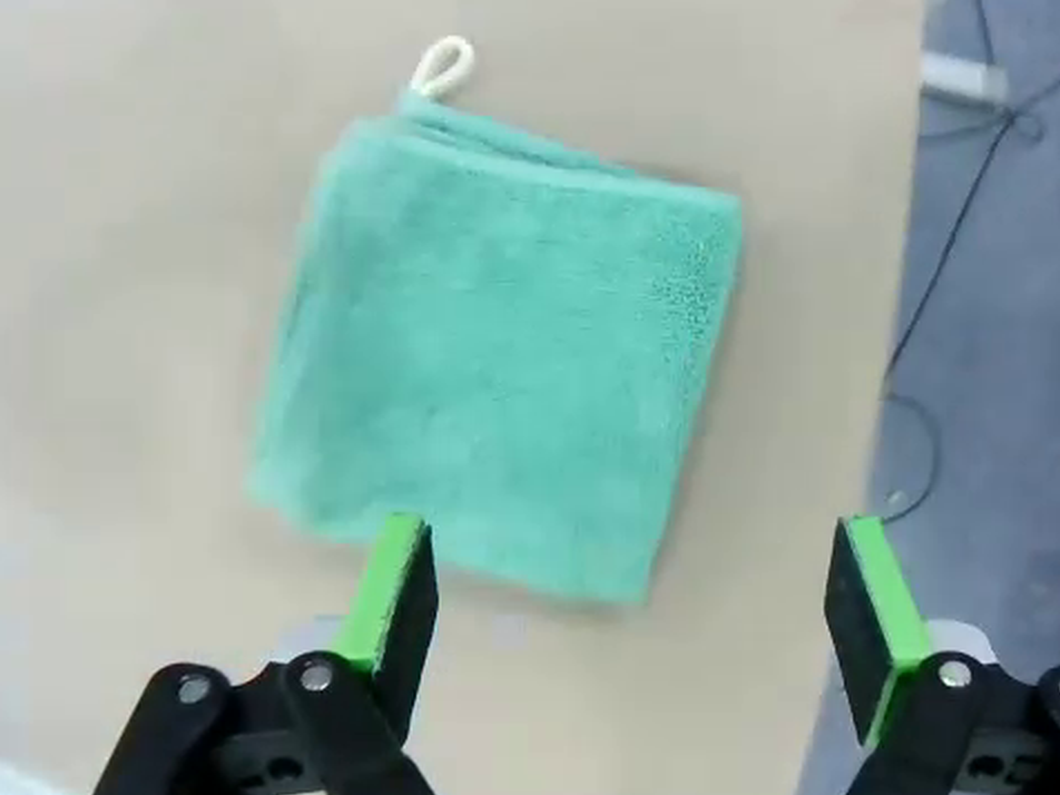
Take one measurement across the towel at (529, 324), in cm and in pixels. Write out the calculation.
Physical size: about 17.4 cm
Edges: (298, 259), (707, 375)
Apparent size = sqrt((707 - 298)^2 + (375 - 259)^2) = 425 px
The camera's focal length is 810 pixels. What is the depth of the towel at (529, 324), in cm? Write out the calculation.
Distance = focal length * physical size / apparent size = 810 * 17.4 / 425 = 33.2 cm
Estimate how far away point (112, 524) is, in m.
0.33
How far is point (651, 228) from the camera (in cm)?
32.2
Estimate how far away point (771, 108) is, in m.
0.35
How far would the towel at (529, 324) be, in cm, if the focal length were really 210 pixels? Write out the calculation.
Distance = focal length * physical size / apparent size = 210 * 17.4 / 425 = 8.6 cm
